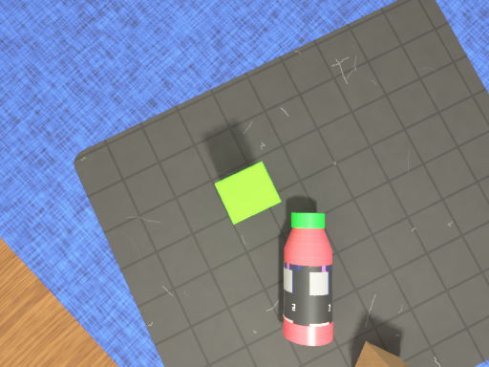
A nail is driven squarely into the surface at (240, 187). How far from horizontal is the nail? roughly 90 degrees
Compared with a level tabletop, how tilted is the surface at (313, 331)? roughly 2 degrees
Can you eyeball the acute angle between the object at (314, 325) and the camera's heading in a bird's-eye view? roughly 1 degree
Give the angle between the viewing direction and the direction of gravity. roughly 5 degrees
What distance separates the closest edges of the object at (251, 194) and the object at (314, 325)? roughly 2.1 centimetres
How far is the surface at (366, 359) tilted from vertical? roughly 0 degrees
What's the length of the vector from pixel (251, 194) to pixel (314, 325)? roughly 13.4 centimetres
